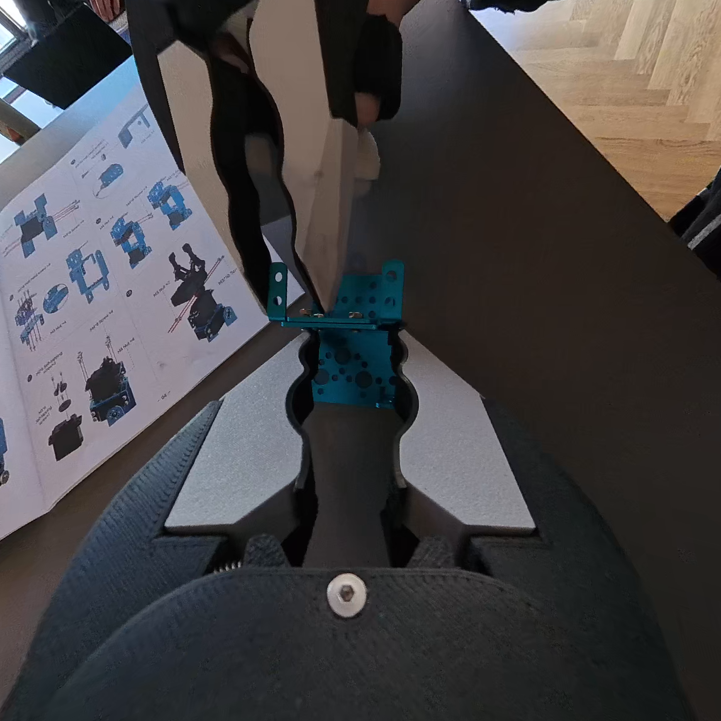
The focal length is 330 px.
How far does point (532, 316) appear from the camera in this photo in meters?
0.14

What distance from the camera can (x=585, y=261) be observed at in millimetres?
143

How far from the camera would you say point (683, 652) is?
10.5 centimetres

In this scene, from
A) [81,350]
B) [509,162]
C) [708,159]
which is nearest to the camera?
[509,162]

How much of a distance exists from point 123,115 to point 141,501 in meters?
0.36

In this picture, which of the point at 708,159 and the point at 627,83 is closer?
the point at 708,159

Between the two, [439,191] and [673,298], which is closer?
[673,298]

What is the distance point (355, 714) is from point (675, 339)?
0.15m

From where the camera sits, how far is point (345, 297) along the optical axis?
0.14m

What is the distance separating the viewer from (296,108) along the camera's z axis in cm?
10.6

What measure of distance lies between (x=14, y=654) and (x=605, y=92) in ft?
5.92

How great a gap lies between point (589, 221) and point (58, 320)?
0.34m

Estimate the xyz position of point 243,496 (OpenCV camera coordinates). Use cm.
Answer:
(-2.4, 2.8, 6.8)

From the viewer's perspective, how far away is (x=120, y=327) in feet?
0.73

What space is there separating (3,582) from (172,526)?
0.25 m

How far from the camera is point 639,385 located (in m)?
0.13

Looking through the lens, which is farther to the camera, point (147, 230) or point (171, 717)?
point (147, 230)

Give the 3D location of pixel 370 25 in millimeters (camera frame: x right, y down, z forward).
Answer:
(3, -117, 118)

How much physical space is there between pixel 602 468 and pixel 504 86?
0.19 m

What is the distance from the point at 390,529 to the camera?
0.14 metres

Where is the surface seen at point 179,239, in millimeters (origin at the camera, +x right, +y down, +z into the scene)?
(-123, -81, 225)

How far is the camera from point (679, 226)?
0.24 metres

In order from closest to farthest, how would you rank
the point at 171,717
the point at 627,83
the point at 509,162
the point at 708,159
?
the point at 171,717
the point at 509,162
the point at 708,159
the point at 627,83
